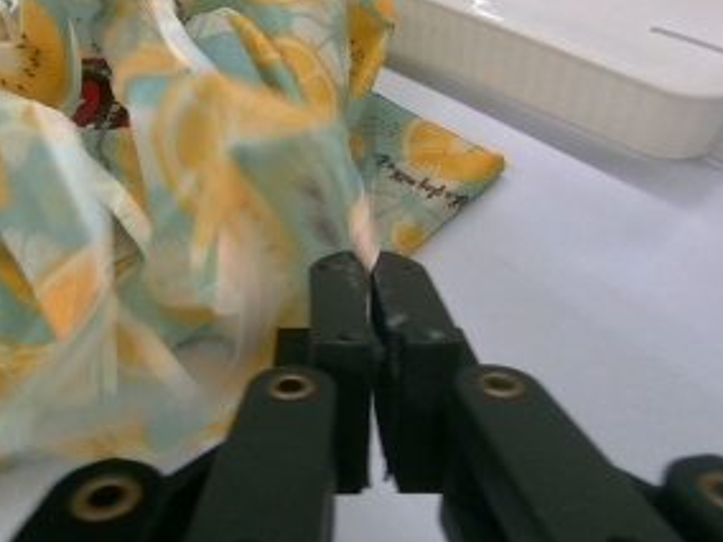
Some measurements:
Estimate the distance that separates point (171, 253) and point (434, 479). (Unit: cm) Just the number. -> 6.8
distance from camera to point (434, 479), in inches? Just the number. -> 3.2
